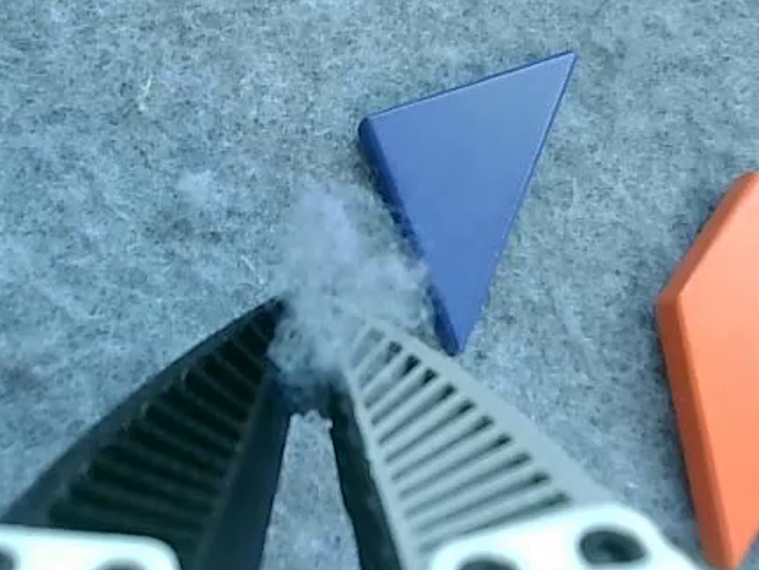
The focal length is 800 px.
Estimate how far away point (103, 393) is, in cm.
13.6
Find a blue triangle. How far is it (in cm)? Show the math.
Pixel: (453, 154)
Edge pixels: (363, 148), (519, 206)
Apparent span = √((519 - 363)² + (206 - 148)²) = 166 px
Physical span ≈ 3.0 cm
Distance = focal length · physical span / apparent span = 800 · 3.0 / 166 = 14.5 cm
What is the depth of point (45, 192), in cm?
14.2
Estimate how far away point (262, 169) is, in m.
0.148
